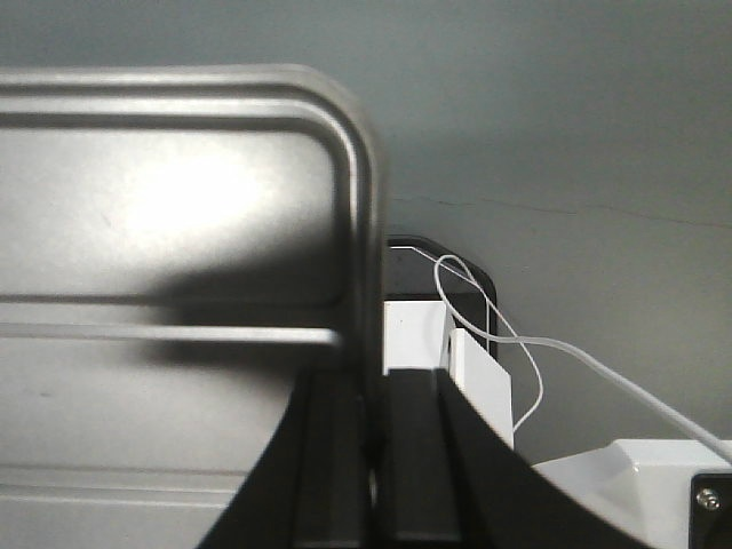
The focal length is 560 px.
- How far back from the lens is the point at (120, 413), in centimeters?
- 14.4 centimeters
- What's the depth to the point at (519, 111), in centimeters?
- 94.5 centimeters
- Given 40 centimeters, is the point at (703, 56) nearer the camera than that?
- no
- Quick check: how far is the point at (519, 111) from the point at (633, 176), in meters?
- 0.223 meters
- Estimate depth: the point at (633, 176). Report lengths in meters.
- 0.961 meters
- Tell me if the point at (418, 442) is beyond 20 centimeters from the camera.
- no
